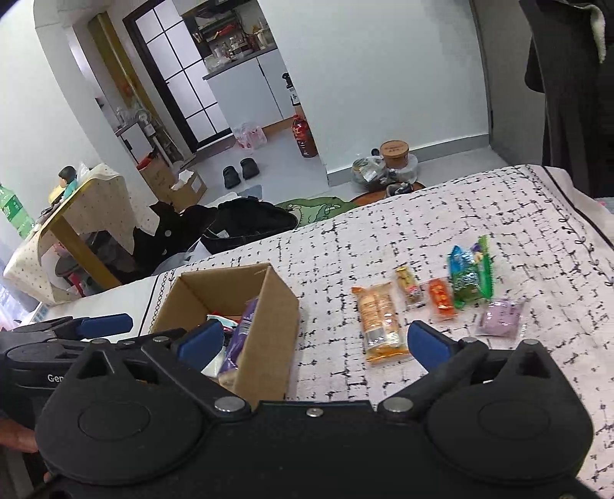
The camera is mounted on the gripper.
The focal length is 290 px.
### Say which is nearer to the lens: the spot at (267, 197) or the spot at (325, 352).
spot at (325, 352)

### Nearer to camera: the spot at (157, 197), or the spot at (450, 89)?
spot at (450, 89)

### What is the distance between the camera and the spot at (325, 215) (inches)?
51.3

